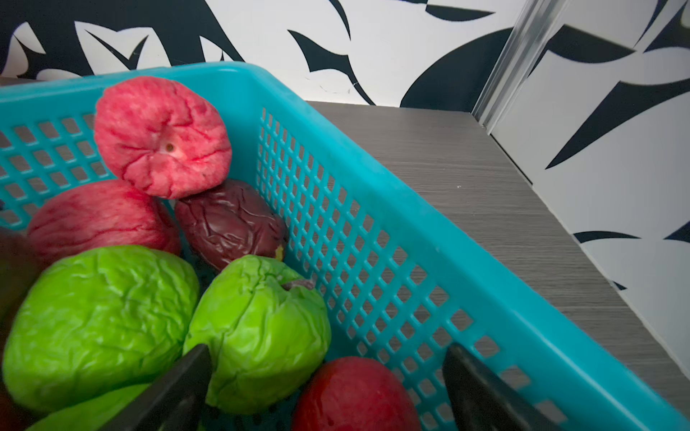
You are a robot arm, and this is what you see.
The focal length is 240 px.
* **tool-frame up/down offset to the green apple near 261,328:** up by 14 millimeters
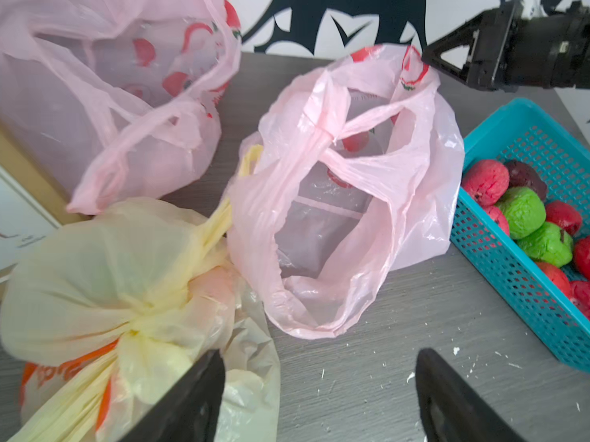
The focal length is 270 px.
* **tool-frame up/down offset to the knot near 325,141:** up by 41 millimeters
